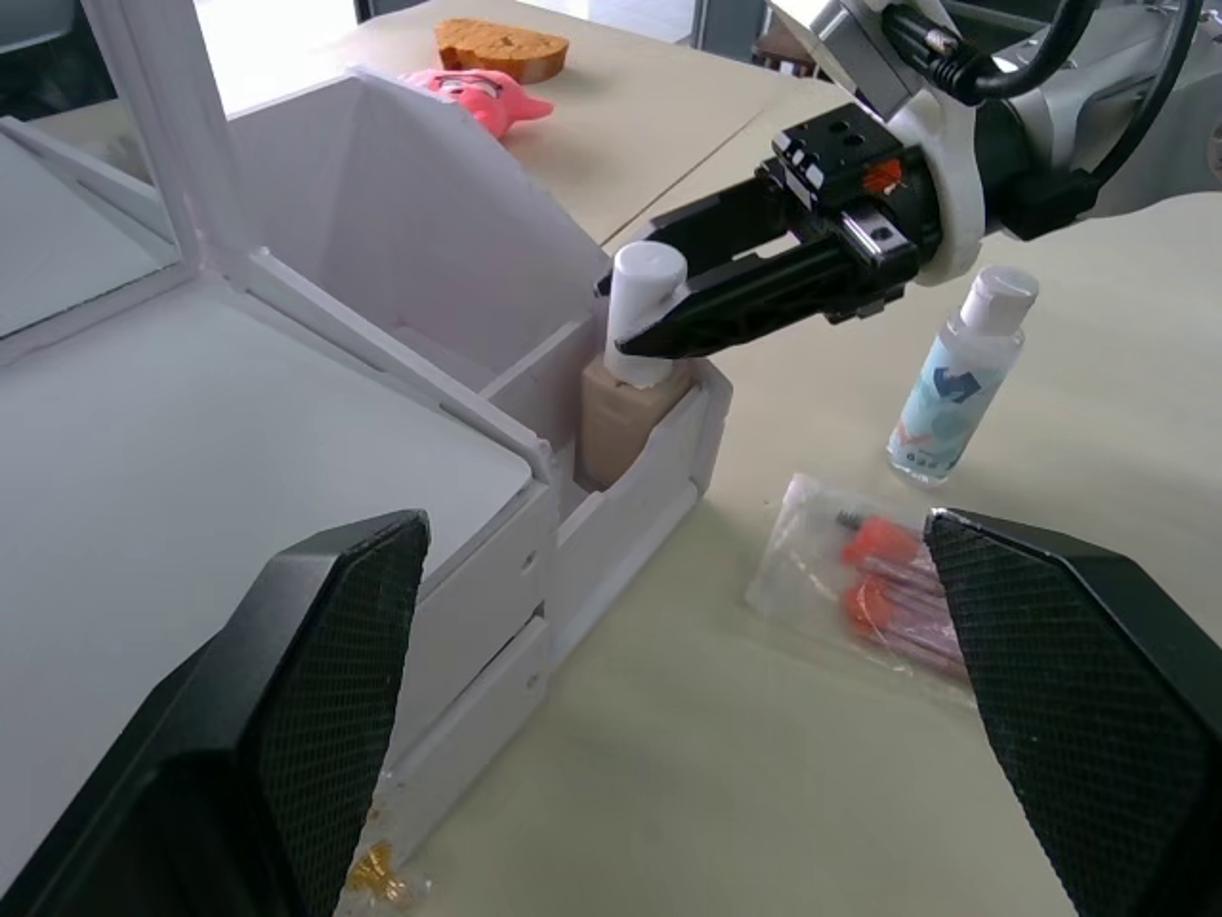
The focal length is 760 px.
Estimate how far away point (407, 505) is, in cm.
16.8
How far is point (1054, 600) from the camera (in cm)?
7.5
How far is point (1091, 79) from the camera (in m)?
0.236
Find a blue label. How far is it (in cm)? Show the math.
Position in the image: (951, 392)
Opposite edges: (910, 397), (973, 428)
Size in pixels = √((973 − 910)² + (428 − 397)²) = 70 px
Real size ≈ 2.9 cm
Depth = focal length × real size / size in pixels = 760 × 2.9 / 70 = 31.5 cm
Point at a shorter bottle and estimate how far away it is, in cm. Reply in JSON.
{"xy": [978, 344], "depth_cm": 29.6}
